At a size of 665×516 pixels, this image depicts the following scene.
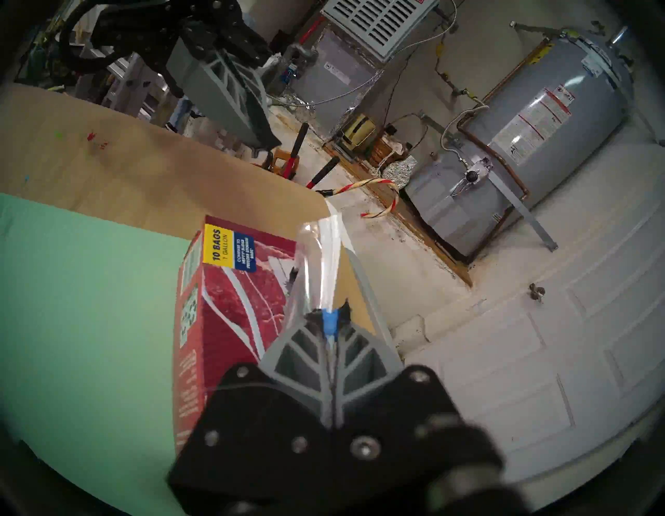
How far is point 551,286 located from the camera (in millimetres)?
1003

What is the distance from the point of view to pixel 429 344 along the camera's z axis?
1.43 metres

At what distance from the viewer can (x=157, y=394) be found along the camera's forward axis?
0.13 m

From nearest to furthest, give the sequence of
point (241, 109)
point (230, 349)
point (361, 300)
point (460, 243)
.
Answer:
point (230, 349) → point (241, 109) → point (361, 300) → point (460, 243)

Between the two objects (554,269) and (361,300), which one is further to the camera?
(554,269)

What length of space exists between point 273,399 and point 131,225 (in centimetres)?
18.6

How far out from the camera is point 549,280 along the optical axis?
1035 millimetres

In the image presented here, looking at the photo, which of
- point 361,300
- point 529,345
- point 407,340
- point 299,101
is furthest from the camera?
point 407,340

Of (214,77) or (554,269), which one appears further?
(554,269)

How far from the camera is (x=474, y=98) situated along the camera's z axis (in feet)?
3.81

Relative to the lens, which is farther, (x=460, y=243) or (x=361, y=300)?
(x=460, y=243)

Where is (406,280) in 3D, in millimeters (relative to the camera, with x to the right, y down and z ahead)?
(447, 156, 1442)

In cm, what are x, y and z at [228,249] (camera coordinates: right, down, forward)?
(-6.0, -0.2, 14.9)

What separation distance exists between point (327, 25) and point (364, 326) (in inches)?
54.23

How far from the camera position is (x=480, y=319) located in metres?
1.24

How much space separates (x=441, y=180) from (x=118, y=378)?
1.47 metres

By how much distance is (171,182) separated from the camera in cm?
22.5

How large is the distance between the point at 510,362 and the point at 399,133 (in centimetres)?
142.8

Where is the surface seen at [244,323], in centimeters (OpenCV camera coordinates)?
(-4.4, 3.7, 12.9)

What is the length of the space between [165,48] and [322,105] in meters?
1.29

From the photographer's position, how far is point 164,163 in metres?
0.23

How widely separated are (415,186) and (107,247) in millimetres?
1505

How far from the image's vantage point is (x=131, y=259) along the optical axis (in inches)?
6.40
